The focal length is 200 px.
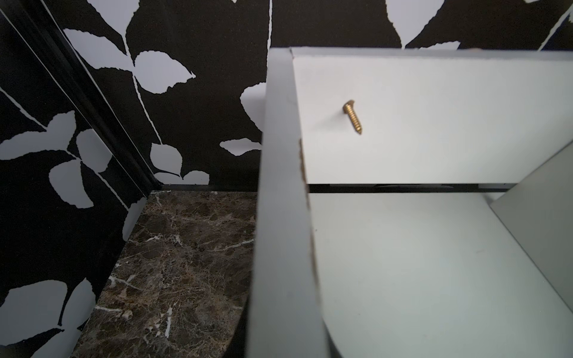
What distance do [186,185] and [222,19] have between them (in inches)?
14.76

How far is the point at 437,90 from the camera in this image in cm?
10.4

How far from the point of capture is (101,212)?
39.2cm

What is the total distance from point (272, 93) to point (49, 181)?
414 millimetres

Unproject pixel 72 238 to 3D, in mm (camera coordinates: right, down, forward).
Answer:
(-350, 103, 337)

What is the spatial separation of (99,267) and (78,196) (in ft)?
0.46

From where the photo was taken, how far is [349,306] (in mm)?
123

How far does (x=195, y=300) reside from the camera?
346 millimetres

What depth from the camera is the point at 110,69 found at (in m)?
0.32

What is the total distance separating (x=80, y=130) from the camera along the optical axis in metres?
0.35

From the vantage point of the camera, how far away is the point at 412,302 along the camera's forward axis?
0.12m

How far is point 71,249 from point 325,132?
0.46 metres

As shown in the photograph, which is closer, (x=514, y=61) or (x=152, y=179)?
(x=514, y=61)

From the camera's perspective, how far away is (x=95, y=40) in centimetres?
29.5

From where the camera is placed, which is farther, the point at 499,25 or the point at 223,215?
the point at 223,215

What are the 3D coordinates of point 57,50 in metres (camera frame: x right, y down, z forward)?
(-0.320, -0.165, 0.285)

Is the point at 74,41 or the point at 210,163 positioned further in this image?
the point at 210,163

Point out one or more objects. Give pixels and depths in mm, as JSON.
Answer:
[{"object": "brass screw", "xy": [353, 117], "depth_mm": 106}]
